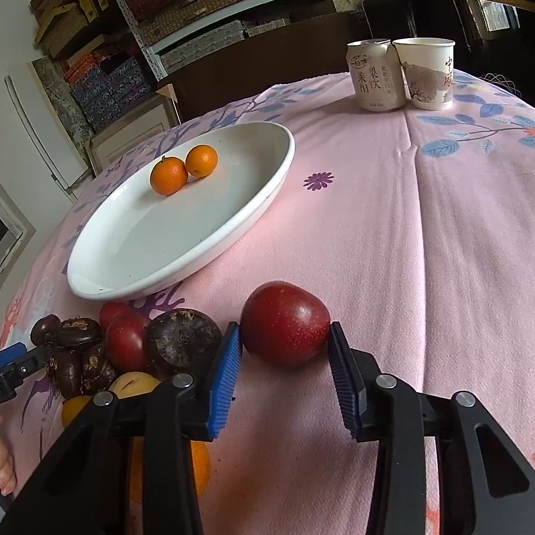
Q: Which would be the incorrect pick if the instruction was 'take the one on the right in this view', the dark fruit at (184, 339) or the red fruit at (285, 323)?
[A] the red fruit
[B] the dark fruit
A: B
Q: Suppose a cable pulls the red fruit at (285, 323) and the paper cup at (425, 59) toward the lens at the same speed. Does the paper cup at (425, 59) arrive first?
[A] no
[B] yes
A: A
Q: Using a heat-style depth colormap where near is light and far is dark, would the paper cup at (425, 59) or the red fruit at (285, 323) be the lighter patch? Choose the red fruit at (285, 323) or the paper cup at (425, 59).
[A] the paper cup
[B] the red fruit
A: B
Q: Which way, left or right, would the red fruit at (285, 323) travel in the picture if someone kicked it straight away from the dark fruit at (184, 339)?
[A] right
[B] left
A: A
